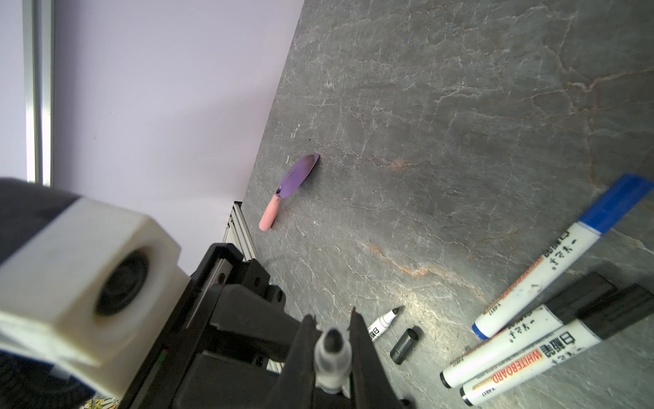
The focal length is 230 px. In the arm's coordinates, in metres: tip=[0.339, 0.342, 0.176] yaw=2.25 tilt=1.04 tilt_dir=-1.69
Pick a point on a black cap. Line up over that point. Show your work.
Black cap: at (591, 287)
Where the gripper would land: (473, 284)
Gap right in the picture ≈ 0.070 m
Gap up in the picture ≈ 0.007 m
Picture right, in the arm's axes = (cos(yaw), sin(yaw)) = (cos(2.25), sin(2.25)) = (-0.628, 0.778)
Picture up, in the arm's axes = (-sin(yaw), cos(yaw)) = (-0.778, -0.628)
Move = gap right × picture right + gap up × picture up = 0.070 × (-0.628, 0.778) + 0.007 × (-0.778, -0.628) = (-0.049, 0.050) m
New position = tip + move = (0.339, 0.342) + (-0.049, 0.050) = (0.290, 0.392) m
Length of the move = √((-0.049)² + 0.050²) = 0.070 m
Already lined up (within 0.02 m)? 0.070 ≥ 0.02, so no
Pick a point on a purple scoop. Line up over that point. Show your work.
Purple scoop: at (298, 172)
Where the gripper would land: (473, 284)
Gap right in the picture ≈ -0.249 m
Gap up in the picture ≈ 0.148 m
Picture right, in the arm's axes = (cos(yaw), sin(yaw)) = (cos(2.25), sin(2.25)) = (-0.628, 0.778)
Picture up, in the arm's axes = (-sin(yaw), cos(yaw)) = (-0.778, -0.628)
Move = gap right × picture right + gap up × picture up = -0.249 × (-0.628, 0.778) + 0.148 × (-0.778, -0.628) = (0.041, -0.287) m
New position = tip + move = (0.339, 0.342) + (0.041, -0.287) = (0.380, 0.055) m
Length of the move = √(0.041² + (-0.287)²) = 0.290 m
Already lined up (within 0.02 m)? 0.290 ≥ 0.02, so no
